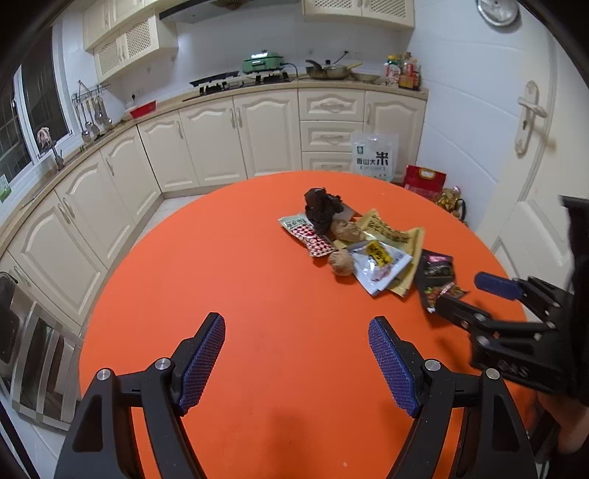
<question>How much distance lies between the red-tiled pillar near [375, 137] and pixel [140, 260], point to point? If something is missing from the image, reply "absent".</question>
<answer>absent</answer>
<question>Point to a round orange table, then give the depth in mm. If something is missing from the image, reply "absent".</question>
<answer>[221, 276], 281 mm</answer>
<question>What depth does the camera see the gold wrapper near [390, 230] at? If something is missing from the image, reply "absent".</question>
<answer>267 mm</answer>
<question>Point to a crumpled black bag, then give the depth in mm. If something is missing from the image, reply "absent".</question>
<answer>[322, 206], 286 mm</answer>
